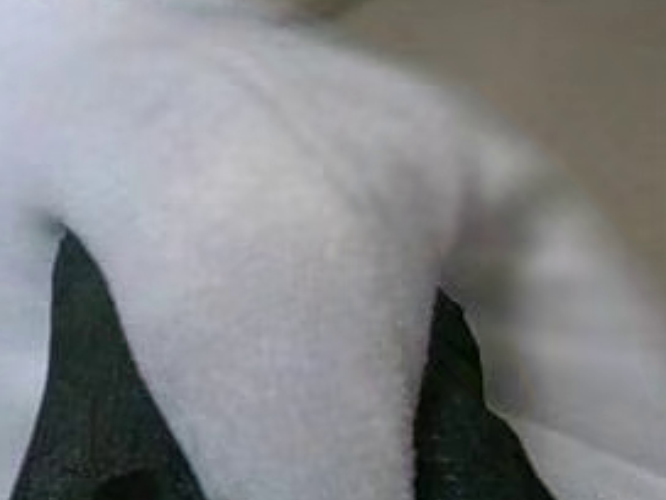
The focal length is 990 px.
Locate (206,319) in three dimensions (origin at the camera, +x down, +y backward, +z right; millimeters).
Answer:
(5, -63, -8)

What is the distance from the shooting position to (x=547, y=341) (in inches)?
4.43

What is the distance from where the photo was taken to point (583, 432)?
111 millimetres

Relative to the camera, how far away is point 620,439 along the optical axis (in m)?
0.11

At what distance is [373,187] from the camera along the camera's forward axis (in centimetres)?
7.1

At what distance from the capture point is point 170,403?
63 millimetres

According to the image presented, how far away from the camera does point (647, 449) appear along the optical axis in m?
0.11

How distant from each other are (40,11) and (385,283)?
0.07 metres

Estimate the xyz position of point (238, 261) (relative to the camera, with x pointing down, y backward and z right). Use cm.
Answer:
(0.1, -6.4, -0.6)

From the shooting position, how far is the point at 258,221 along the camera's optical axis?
65 mm

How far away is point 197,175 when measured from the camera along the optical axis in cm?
6.9

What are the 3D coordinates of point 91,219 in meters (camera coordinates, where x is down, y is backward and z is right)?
(-0.002, -0.074, -0.019)

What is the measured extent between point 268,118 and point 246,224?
0.01 meters

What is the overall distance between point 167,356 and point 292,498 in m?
0.01

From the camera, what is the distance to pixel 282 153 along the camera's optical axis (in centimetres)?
7.0

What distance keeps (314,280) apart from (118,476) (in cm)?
1.7
